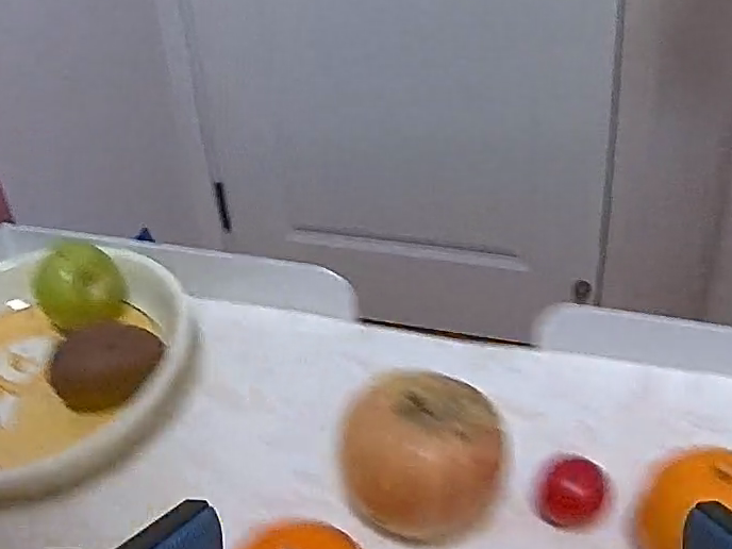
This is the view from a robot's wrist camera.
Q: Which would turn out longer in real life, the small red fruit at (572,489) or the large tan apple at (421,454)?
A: The large tan apple
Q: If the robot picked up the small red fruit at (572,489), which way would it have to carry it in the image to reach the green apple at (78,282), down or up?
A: Up
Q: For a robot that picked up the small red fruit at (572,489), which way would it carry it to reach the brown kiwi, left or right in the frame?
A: Left
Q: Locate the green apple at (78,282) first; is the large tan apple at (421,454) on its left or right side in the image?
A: Right
